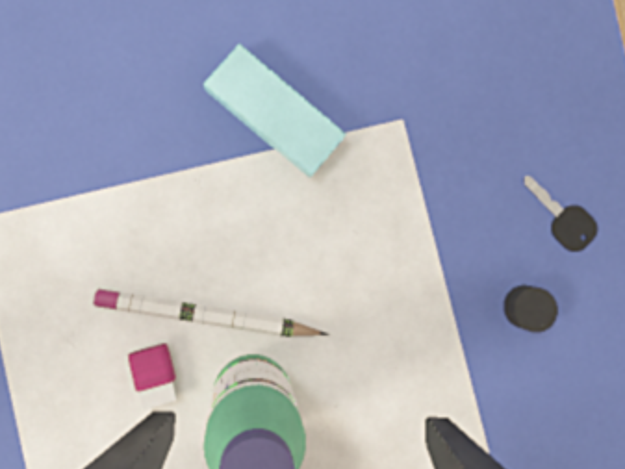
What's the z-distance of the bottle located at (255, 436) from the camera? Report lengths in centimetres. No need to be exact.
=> 26 centimeters from the camera.
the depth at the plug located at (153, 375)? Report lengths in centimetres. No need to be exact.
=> That's 37 centimeters.
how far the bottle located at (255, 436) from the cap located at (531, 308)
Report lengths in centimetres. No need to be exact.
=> Around 21 centimeters.
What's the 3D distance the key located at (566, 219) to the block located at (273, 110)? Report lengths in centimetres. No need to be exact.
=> That's roughly 20 centimeters.
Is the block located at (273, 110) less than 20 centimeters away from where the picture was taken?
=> no
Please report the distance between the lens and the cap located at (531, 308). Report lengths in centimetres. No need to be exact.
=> Roughly 39 centimeters.
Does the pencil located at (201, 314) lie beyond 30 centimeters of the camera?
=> yes
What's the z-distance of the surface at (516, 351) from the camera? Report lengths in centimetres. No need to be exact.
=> I'd say 41 centimeters.
